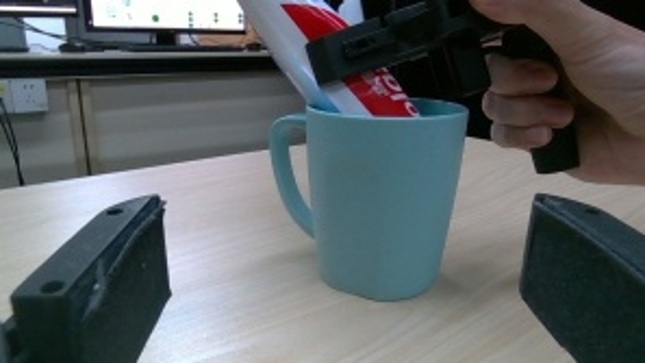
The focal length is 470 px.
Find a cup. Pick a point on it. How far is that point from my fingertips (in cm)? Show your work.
Where the fingertips would meet: pixel (338, 222), depth ~ 11.4 cm
Cup: pixel (383, 159), depth ~ 22.8 cm
Ahead = object depth - fingertip depth = 22.8 - 11.4 = 11.4 cm
Right of the fingertips ~ 3.2 cm
Down from the fingertips ~ -2.3 cm
Distance = sqrt(ahead**2 + right**2 + down**2) = sqrt(11.4**2 + 3.2**2 + (-2.3)**2) = 12.1 cm
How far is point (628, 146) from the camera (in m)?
0.22
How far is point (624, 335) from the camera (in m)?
0.07
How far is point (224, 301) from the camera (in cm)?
25.5
